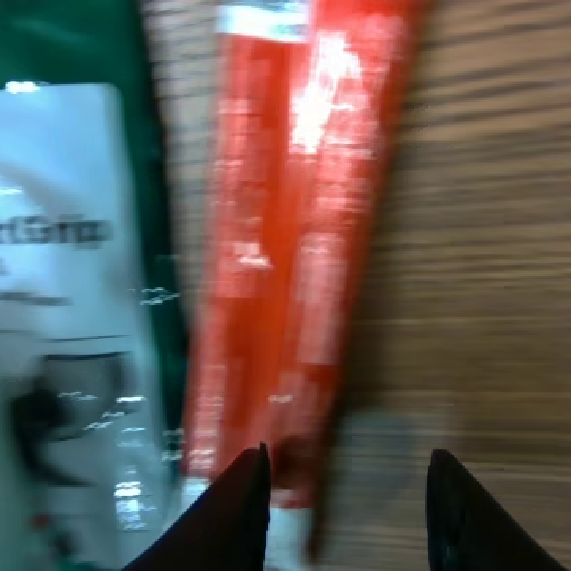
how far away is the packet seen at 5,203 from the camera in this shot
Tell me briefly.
Approximately 10.0 centimetres.
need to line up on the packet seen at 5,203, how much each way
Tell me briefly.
About 6.7 centimetres to the left and 4.4 centimetres up.
